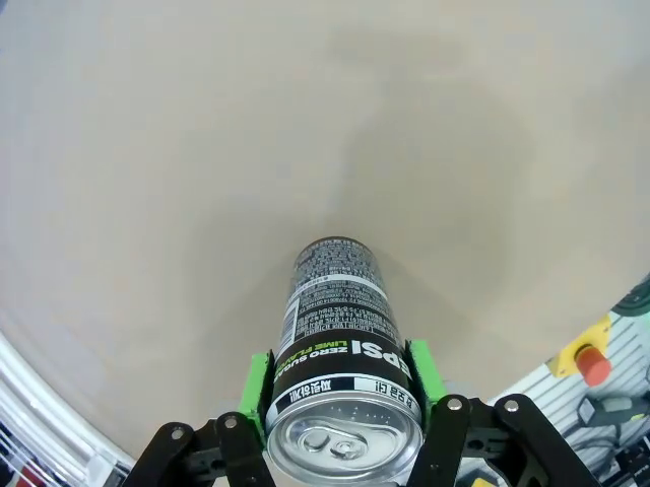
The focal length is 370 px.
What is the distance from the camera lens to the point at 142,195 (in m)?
0.245

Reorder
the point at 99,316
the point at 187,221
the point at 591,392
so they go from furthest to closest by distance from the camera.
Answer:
the point at 591,392 → the point at 99,316 → the point at 187,221

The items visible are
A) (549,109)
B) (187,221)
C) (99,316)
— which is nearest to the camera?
(549,109)

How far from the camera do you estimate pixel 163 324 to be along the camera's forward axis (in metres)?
0.286

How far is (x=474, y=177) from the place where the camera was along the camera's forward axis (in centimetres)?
22.5

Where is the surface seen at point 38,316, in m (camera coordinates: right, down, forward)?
(-0.314, 0.057, 0.300)

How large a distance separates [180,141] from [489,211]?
21.7 cm

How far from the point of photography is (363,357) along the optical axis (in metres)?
0.115

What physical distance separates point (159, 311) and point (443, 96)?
269 mm

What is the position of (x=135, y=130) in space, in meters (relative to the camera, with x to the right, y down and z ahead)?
(-0.142, -0.095, 0.227)

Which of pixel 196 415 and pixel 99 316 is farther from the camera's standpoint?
pixel 196 415

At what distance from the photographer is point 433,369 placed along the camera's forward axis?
4.78 inches

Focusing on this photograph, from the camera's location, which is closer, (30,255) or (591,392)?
(30,255)

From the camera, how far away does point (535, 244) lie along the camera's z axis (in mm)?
238

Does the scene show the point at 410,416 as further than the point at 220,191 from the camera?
No

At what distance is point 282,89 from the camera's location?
8.38 inches

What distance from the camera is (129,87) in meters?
0.215

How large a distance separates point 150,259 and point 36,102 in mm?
180

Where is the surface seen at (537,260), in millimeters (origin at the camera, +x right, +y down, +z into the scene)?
(152, -2, 243)

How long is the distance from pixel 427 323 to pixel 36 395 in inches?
19.12

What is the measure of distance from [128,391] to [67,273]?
0.135m

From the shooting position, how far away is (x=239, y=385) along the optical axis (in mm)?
304

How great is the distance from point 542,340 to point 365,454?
0.755 ft
